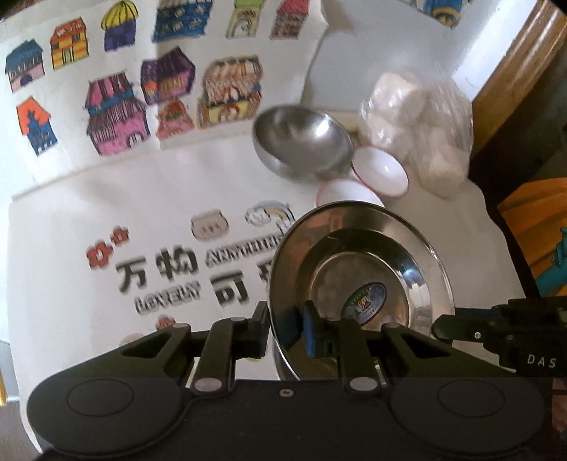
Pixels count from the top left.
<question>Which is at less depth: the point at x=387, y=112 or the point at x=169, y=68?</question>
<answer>the point at x=169, y=68</answer>
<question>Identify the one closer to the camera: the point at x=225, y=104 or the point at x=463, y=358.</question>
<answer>the point at x=463, y=358</answer>
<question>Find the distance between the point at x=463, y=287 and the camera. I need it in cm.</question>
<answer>31.8 cm</answer>
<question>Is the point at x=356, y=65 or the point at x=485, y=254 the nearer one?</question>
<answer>the point at x=356, y=65</answer>
